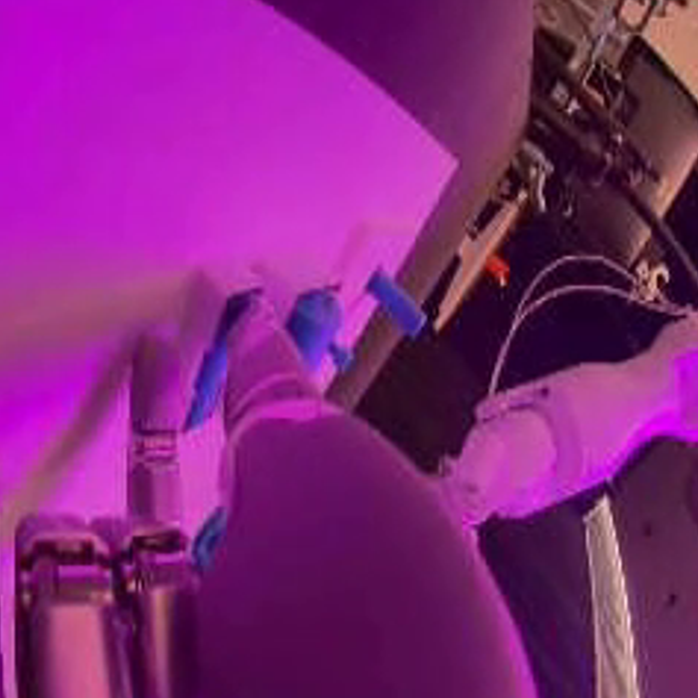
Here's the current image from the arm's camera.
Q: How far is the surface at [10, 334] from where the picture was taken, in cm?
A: 6.8 cm.
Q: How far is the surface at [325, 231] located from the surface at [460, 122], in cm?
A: 17.3 cm.
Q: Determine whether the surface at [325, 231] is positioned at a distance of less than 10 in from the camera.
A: Yes.
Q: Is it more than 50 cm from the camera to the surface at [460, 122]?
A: No.
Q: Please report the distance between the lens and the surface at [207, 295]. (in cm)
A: 12.6 cm.
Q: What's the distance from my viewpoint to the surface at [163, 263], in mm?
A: 107 mm.
